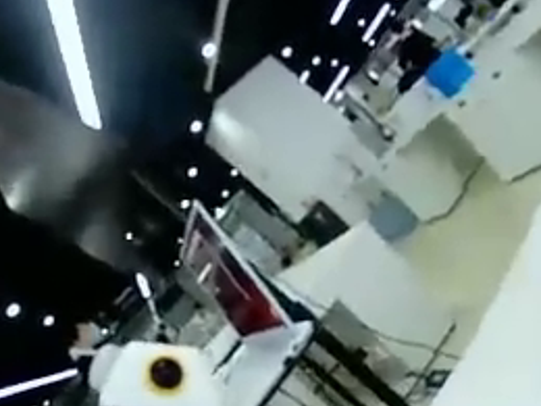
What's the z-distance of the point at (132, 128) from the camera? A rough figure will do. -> Roughly 402 centimetres.
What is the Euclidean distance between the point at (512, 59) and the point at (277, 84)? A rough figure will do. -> Roughly 314 centimetres.
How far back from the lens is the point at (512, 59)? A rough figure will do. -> Roughly 218 centimetres.
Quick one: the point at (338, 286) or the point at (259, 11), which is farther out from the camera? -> The point at (259, 11).
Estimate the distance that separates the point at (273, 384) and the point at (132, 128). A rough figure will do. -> Roughly 384 centimetres.
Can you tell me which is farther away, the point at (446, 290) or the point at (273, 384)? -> The point at (446, 290).
